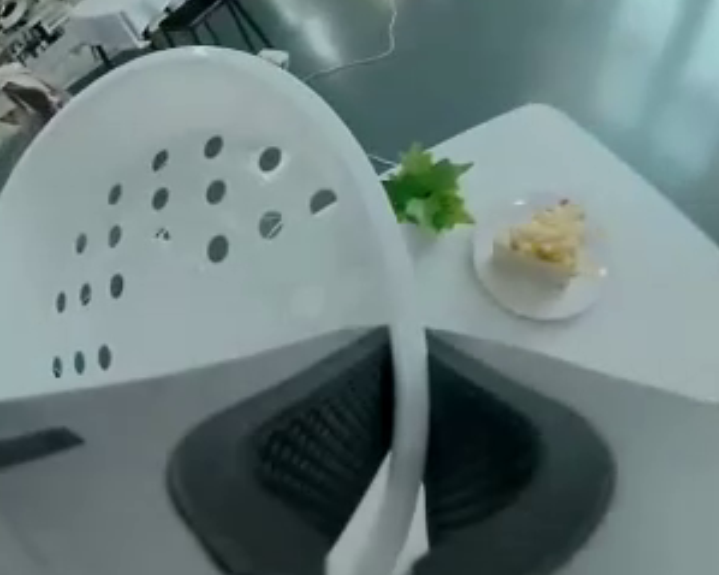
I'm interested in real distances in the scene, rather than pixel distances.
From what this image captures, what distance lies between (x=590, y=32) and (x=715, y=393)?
1.943 m

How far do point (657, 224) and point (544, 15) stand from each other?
6.260 feet

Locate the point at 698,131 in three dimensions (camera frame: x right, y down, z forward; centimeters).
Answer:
(139.8, -52.7, 101.3)

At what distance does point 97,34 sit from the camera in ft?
4.473

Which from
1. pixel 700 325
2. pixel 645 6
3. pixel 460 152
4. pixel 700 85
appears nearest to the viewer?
pixel 700 325

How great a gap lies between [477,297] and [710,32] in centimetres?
228.5

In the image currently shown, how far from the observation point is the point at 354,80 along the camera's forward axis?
1635 mm

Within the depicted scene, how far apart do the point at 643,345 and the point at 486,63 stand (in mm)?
1635

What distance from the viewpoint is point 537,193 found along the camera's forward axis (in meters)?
0.388

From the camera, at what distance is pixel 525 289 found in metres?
0.363

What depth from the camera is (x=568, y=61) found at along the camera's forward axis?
1.311m

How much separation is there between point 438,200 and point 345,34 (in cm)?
204.0

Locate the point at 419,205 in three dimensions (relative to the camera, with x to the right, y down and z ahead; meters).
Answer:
(0.057, -0.077, 0.340)

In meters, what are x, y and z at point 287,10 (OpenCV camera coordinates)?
(-0.603, -1.942, 2.109)

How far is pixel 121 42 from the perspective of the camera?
132.9 centimetres

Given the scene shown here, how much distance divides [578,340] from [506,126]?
0.292 metres

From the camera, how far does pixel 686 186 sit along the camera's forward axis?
3.261ft

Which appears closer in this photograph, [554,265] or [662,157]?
[554,265]

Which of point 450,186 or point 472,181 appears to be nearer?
point 450,186

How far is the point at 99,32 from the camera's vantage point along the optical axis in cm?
133.5

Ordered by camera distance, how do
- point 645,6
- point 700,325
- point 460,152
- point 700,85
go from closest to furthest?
point 700,325, point 460,152, point 700,85, point 645,6

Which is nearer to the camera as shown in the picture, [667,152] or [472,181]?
[472,181]

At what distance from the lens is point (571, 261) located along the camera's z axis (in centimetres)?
31.0
